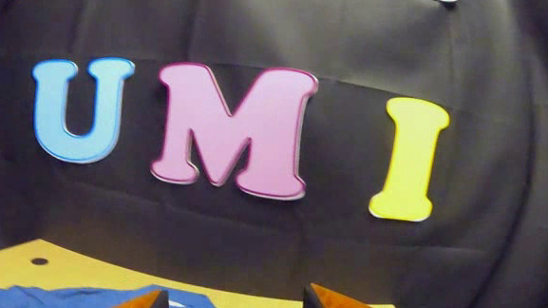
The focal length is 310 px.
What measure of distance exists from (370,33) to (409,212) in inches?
19.53

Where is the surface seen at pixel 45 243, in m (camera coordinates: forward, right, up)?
(0.723, -0.715, -0.324)

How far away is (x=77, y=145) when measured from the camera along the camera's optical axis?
685 millimetres

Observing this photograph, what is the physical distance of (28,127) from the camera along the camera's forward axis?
2.243 feet

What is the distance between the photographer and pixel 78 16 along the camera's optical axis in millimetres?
660

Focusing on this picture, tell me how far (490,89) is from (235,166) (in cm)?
73.4

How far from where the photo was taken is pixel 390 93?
66.4 centimetres

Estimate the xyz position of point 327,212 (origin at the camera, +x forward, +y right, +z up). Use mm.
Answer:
(696, 127, -154)

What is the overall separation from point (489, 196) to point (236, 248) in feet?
2.272

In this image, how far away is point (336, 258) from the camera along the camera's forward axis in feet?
2.355

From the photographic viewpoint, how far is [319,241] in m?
0.710

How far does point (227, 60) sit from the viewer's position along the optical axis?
66.6 centimetres

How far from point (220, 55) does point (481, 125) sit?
69.4cm

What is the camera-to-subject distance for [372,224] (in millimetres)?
698

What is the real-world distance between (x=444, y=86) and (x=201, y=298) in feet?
2.789

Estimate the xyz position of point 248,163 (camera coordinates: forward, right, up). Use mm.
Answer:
(677, -57, -25)

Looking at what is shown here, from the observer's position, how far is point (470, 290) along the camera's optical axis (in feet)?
2.116

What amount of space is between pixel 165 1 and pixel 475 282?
1.197 metres
